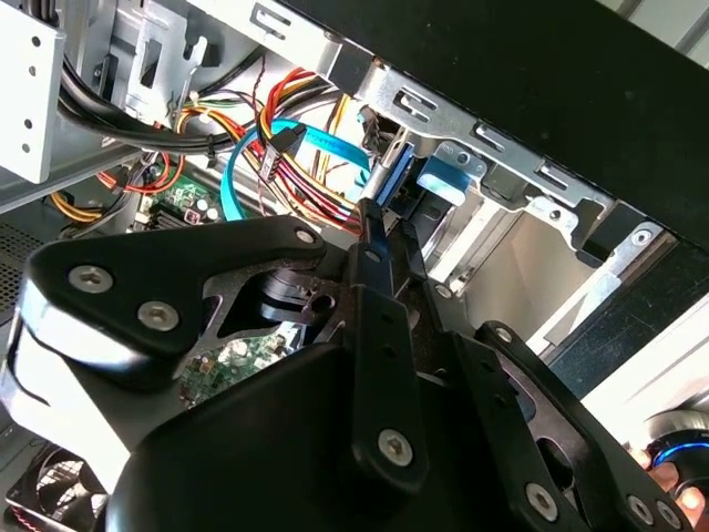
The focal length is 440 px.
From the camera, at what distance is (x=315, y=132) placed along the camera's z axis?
0.620 feet

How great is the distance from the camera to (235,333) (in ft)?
0.349

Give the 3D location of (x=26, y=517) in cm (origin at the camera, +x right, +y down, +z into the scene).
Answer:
(-23.6, 18.3, 31.4)

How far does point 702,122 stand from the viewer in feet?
0.363

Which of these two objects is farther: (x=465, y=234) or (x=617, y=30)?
(x=465, y=234)

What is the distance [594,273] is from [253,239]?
0.109 m

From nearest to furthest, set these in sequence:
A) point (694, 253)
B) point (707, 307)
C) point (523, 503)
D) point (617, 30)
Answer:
point (523, 503) → point (617, 30) → point (694, 253) → point (707, 307)

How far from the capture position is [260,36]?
125 mm

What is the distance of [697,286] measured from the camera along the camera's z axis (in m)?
0.130

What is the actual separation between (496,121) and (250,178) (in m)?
0.238

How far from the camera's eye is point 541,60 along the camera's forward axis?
4.35 inches

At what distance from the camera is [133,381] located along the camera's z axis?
68 mm

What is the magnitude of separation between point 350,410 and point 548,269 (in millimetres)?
173

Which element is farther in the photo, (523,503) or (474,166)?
(474,166)

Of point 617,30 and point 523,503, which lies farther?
point 617,30

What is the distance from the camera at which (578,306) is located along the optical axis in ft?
0.480

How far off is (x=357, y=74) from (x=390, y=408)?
0.095 meters

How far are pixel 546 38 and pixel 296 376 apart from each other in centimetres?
10.0

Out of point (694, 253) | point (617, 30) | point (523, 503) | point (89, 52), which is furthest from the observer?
point (89, 52)

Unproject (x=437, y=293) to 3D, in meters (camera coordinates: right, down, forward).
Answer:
(0.024, 0.008, 0.126)

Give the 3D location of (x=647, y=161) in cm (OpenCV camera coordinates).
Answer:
(7.9, -2.8, 11.7)

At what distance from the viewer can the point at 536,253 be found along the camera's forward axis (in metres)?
0.244

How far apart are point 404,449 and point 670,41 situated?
29.5 centimetres
